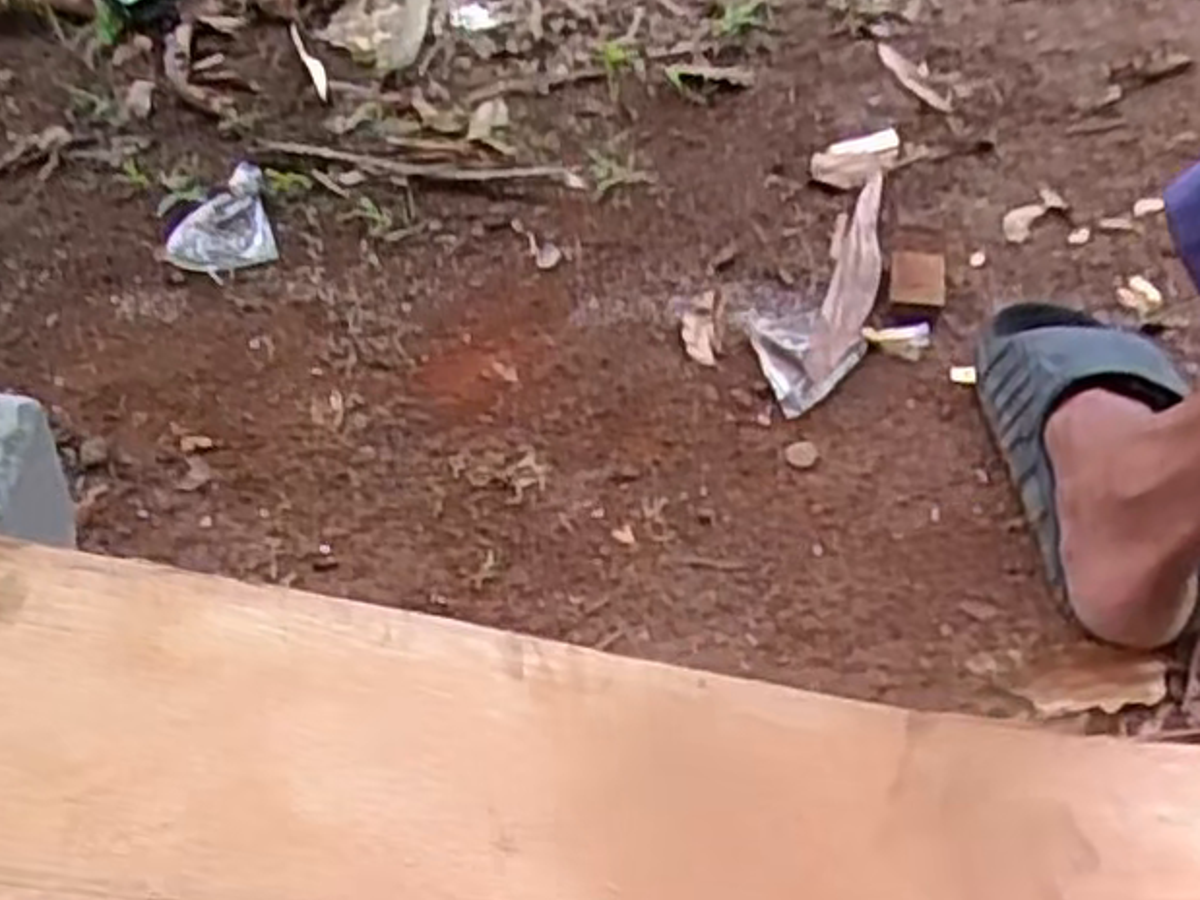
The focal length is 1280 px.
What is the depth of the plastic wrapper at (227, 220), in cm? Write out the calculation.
Opposite edges: (241, 162), (240, 271)
Physical span: about 8.7 cm
Span in pixels = sqrt((241 - 240)^2 + (271 - 162)^2) = 109 px
Distance = focal length * physical span / span in pixels = 1280 * 8.7 / 109 = 102.2 cm
